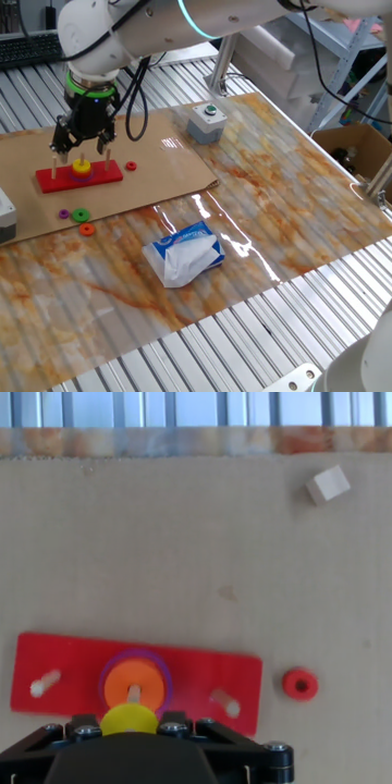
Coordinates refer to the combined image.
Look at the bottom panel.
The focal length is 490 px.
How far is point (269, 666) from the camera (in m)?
0.365
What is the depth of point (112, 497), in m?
0.370
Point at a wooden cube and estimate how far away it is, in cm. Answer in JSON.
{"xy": [328, 486], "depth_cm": 34.8}
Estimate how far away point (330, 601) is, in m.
0.365
